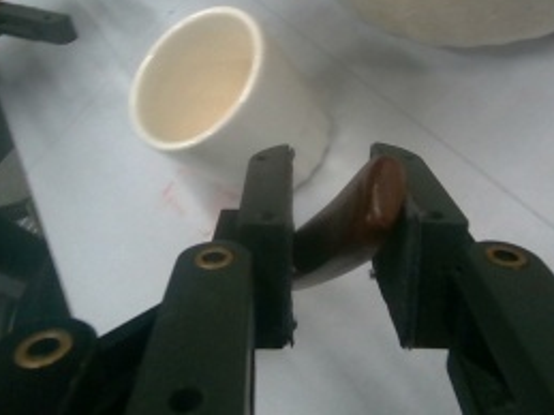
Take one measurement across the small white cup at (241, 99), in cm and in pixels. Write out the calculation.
Physical size: about 5.6 cm
Endpoints: (173, 156), (287, 63)
Apparent size = sqrt((287 - 173)^2 + (156 - 63)^2) = 147 px
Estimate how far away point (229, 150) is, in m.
0.17
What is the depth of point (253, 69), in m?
0.16
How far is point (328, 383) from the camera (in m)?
0.18
